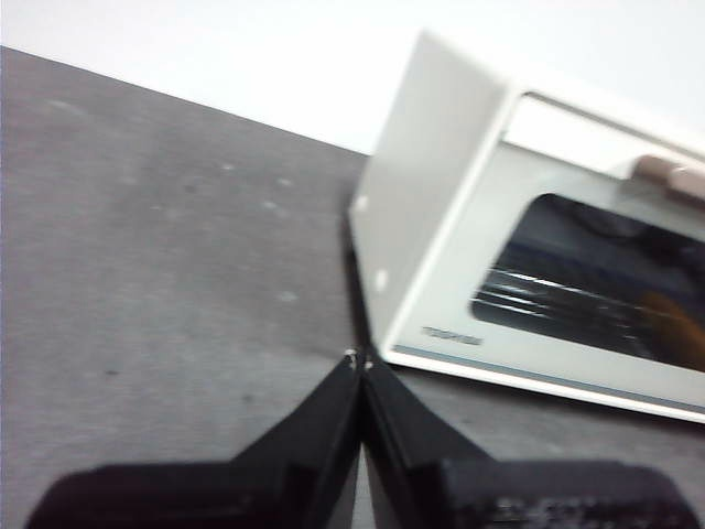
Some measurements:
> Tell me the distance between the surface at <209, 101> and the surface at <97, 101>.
6.4 in
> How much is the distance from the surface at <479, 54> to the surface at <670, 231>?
5.8 in
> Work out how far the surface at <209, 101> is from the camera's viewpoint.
27.9 in
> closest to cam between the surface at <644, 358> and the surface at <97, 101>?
The surface at <644, 358>
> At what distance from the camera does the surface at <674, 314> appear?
13.1 in
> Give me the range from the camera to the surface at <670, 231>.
11.3 in
